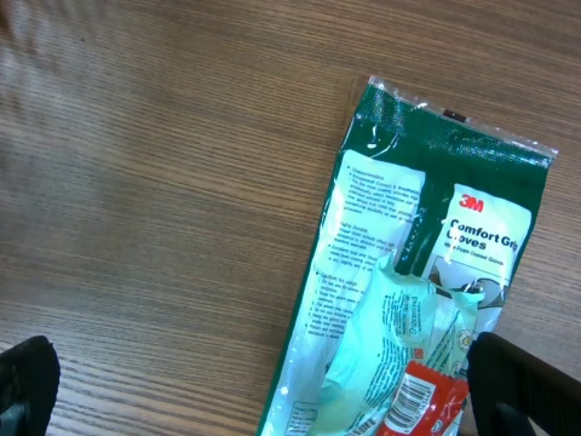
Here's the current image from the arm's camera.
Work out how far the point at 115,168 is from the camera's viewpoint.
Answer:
approx. 236mm
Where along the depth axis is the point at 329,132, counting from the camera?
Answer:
approx. 253mm
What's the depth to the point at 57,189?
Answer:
approx. 232mm
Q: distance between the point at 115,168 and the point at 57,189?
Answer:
approx. 38mm
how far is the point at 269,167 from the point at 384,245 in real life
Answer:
approx. 85mm
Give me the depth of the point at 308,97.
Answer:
approx. 250mm
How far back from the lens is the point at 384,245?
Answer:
approx. 243mm
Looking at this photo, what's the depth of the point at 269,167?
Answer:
approx. 248mm
